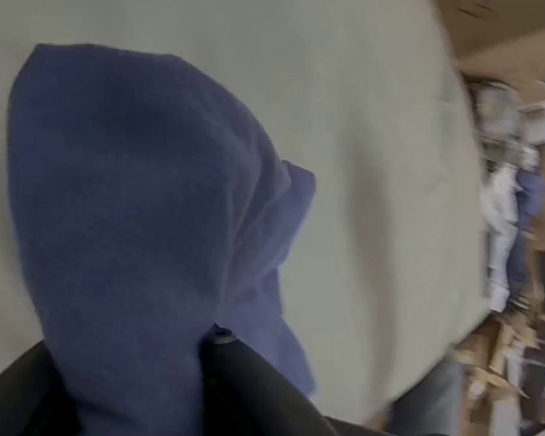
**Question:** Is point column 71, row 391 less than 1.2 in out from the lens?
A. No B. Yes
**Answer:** A. No

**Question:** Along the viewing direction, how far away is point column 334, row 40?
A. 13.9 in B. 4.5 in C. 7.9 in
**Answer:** A. 13.9 in

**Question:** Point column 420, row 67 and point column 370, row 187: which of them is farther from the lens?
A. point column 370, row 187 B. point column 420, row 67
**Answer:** B. point column 420, row 67

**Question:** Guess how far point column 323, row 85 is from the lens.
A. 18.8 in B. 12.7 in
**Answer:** B. 12.7 in

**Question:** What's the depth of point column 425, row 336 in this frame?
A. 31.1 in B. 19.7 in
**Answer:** B. 19.7 in

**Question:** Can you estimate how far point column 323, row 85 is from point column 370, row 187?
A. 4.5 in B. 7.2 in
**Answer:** A. 4.5 in

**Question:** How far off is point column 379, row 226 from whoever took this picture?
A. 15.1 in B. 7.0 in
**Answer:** A. 15.1 in

